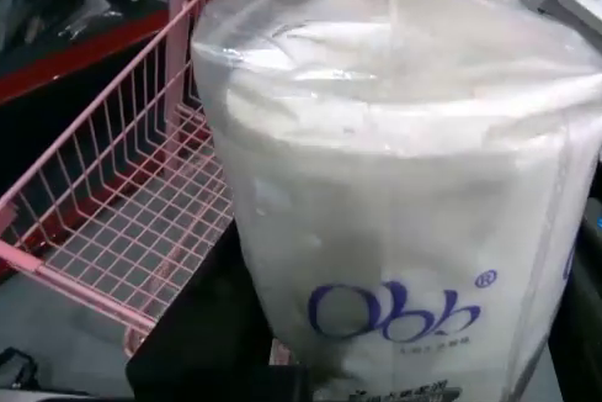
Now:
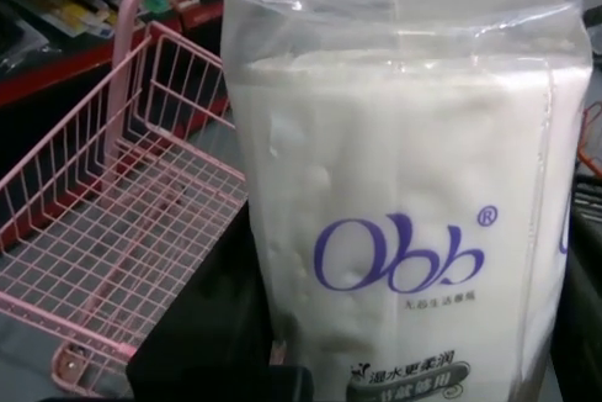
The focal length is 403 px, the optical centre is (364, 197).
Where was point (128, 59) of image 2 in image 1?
[186, 14]
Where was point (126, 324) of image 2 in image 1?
hidden
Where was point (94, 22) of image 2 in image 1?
out of view
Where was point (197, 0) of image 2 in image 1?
out of view
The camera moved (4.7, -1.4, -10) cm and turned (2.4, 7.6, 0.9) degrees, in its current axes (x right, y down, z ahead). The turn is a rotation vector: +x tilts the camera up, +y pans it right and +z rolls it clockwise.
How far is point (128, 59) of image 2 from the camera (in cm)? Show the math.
Same point in image 1: (186, 14)
Lens distortion: small
Corrected for the turn = (186, 14) rotated by (-2.4, -7.6, -0.9) degrees = (119, 25)
Disparity in y = 25 - 59 = -34 px
Pixels from centre = 25 - 197 = -172 px
Depth = (focal length * move down - pixels from centre * move ahead) / disparity = (403 * (-1.4) - (-172) * (-10)) / (-34) = (-564.2 - 1720) / (-34) = -2284.2 / (-34) = 67.2 cm
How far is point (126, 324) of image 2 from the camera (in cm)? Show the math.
Same point in image 1: hidden, so can't triangulate
Estimated depth ~ 108.2 cm
